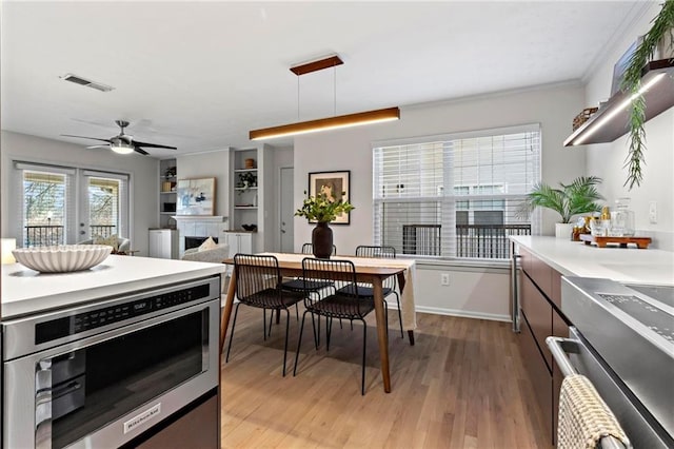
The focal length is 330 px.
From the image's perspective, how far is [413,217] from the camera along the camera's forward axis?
4.28 m

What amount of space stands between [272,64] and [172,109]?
1972mm

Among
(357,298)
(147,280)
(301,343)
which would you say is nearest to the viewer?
(147,280)

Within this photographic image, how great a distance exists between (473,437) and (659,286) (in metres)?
1.21

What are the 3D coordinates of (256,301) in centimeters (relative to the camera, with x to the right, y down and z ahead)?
(-67, 64, 277)

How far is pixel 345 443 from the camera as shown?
1.74m

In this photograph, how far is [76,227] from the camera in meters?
6.20

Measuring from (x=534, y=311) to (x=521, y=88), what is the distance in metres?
2.59

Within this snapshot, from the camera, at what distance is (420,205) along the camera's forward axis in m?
4.22

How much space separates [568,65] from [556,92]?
48cm

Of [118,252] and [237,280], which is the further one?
[118,252]

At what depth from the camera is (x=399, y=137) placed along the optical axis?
4242mm

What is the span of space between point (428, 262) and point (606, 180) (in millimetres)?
1894

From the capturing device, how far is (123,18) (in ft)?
7.63

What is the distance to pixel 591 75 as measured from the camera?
10.3ft

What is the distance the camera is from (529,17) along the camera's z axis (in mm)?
2312

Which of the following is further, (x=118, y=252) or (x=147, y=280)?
(x=118, y=252)

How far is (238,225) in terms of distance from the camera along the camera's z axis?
6.95 m

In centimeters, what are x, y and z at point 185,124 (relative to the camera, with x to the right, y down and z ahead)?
(-225, -148, 496)

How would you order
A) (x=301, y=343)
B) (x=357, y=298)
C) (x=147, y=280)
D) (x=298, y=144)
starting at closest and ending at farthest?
(x=147, y=280) < (x=357, y=298) < (x=301, y=343) < (x=298, y=144)

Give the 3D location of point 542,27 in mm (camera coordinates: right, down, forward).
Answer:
(1511, -1441, 2441)

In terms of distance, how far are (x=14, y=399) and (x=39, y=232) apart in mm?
6599

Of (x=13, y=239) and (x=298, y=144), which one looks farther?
(x=298, y=144)
